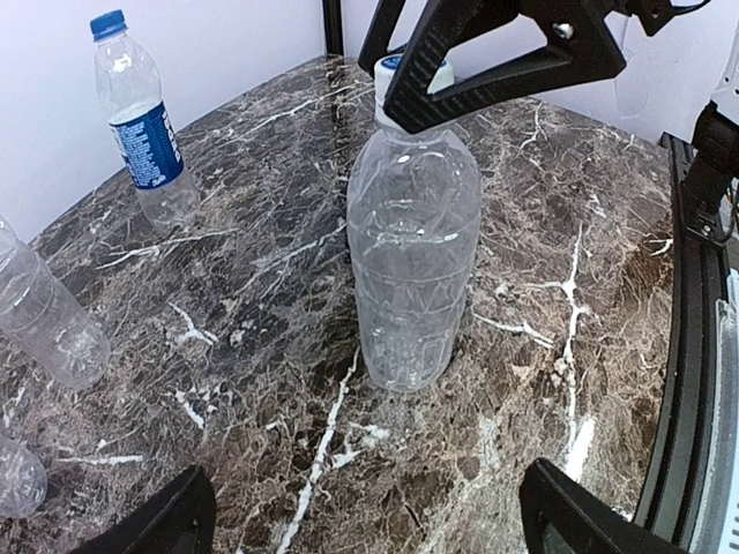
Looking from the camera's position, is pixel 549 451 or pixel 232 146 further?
pixel 232 146

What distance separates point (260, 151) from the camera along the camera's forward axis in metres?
0.493

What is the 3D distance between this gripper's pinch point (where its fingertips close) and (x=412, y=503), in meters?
0.157

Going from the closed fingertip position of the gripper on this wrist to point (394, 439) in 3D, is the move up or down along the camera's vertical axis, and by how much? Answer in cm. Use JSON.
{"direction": "down", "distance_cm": 5.3}

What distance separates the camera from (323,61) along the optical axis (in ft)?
2.388

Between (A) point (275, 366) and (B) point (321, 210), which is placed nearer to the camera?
(A) point (275, 366)

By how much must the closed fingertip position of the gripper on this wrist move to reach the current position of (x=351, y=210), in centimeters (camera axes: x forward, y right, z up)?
(8.1, -0.6, 8.4)

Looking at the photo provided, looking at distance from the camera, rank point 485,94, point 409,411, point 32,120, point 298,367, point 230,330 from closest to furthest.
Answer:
point 485,94 → point 409,411 → point 298,367 → point 230,330 → point 32,120

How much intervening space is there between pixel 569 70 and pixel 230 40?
26.66 inches

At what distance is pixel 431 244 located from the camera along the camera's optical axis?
6.63 inches

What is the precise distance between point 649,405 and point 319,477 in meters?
0.257

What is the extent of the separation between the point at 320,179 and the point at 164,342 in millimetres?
248

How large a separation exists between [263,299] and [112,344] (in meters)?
0.148

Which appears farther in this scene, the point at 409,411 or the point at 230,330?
the point at 230,330

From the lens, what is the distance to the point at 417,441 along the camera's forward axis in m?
0.247

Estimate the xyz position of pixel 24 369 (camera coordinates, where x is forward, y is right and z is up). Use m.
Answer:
(0.284, -0.328, -0.090)

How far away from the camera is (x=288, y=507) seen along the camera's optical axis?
0.220m

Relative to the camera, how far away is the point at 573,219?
0.384 meters

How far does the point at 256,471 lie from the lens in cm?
23.6

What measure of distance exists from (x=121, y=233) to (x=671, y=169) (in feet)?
2.512

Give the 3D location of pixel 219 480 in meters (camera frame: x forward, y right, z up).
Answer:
(0.231, -0.094, -0.136)

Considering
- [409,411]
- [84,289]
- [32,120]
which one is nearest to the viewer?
[409,411]

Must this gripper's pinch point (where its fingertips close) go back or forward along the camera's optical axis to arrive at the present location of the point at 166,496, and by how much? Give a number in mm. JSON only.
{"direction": "back", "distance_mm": 21}

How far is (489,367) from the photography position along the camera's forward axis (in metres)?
0.280

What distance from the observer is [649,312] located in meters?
0.300

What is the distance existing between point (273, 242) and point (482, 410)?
0.243 m

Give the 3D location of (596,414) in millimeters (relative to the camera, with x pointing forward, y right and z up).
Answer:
(246, 175, -101)
